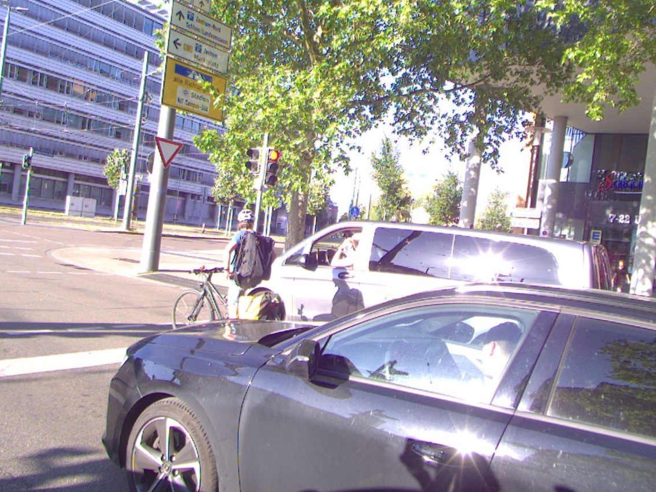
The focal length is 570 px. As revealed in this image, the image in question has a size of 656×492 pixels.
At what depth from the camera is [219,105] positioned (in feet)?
51.6

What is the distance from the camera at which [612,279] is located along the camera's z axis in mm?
6859

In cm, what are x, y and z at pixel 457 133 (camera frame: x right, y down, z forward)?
(428, -359, 1876)

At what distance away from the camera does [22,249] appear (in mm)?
17529

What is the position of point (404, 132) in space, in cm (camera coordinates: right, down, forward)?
(291, -414, 2153)

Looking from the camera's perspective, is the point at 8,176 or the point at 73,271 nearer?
the point at 73,271

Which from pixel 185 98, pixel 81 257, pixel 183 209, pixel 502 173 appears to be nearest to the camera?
pixel 185 98

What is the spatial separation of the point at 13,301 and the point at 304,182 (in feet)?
33.5

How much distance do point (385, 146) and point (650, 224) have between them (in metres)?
18.8

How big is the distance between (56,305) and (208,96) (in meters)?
8.22

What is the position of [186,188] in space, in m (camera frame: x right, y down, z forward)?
(-19.50, -7.72, 78.53)

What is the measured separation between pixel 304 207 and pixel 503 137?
9.43 metres

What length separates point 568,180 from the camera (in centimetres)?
3948

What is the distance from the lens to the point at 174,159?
1493 cm

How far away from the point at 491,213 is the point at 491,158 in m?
34.7

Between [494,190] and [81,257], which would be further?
[494,190]

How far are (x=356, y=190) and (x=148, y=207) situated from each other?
1360 inches

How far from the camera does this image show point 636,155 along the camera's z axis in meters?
41.5

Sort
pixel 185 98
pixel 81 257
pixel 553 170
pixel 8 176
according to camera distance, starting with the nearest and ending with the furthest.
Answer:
pixel 185 98, pixel 81 257, pixel 553 170, pixel 8 176

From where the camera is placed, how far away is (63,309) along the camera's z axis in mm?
8542

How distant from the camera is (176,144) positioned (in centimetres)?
1491

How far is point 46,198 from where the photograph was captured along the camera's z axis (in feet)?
209

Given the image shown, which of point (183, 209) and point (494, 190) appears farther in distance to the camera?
point (183, 209)
